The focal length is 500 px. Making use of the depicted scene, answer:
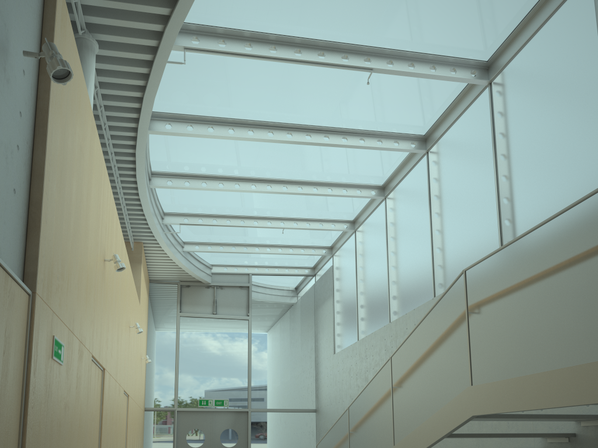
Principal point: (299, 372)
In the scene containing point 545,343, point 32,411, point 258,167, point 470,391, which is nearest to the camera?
point 32,411

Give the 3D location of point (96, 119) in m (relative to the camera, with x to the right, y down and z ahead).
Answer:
(-2.61, -3.26, 6.40)

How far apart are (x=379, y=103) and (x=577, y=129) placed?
3058 millimetres

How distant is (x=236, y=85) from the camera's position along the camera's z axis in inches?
261

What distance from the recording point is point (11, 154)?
2.55 meters

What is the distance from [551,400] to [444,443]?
14.2ft

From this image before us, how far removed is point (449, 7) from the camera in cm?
560

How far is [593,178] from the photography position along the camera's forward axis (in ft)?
16.1

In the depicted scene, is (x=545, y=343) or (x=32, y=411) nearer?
(x=32, y=411)

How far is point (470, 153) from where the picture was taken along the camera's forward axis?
700cm

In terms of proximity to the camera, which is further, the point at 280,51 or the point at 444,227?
the point at 444,227

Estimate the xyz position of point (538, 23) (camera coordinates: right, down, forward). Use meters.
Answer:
(2.75, -4.01, 5.70)

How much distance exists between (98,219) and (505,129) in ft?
16.5

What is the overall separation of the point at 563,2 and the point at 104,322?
19.9ft

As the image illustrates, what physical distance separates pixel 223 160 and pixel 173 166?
35.1 inches

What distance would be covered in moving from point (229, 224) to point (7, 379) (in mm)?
8937

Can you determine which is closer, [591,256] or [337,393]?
[591,256]

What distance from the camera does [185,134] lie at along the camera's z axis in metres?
7.27

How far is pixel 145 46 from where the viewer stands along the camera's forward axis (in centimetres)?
531

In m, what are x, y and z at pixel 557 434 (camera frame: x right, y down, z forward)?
(2.58, 0.62, 4.94)

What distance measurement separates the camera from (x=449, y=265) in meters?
7.47

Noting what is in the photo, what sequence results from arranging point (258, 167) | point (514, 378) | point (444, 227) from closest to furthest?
point (514, 378), point (444, 227), point (258, 167)

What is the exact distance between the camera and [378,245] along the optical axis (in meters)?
10.2
